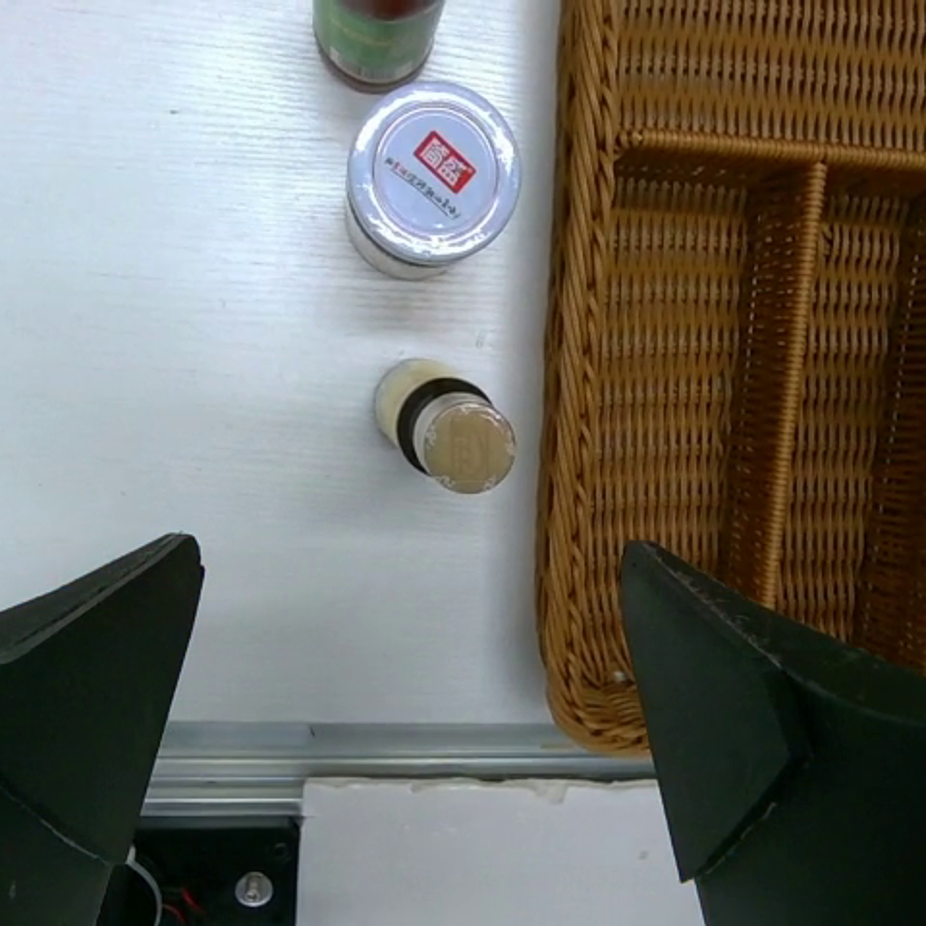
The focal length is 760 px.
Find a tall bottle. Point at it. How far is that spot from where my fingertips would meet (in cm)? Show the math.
Where the fingertips would meet: at (405, 555), depth ≈ 14.9 cm
Tall bottle: at (375, 29), depth ≈ 27.3 cm
Ahead = object depth - fingertip depth = 27.3 - 14.9 = 12.4 cm
Right of the fingertips ≈ -1.6 cm
Down from the fingertips ≈ -17.7 cm
Distance = √(ahead² + right² + down²) = √(12.4² + (-1.6)² + (-17.7)²) = 21.7 cm
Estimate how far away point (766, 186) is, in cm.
34.9
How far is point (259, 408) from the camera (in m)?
0.362
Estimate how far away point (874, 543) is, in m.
0.397
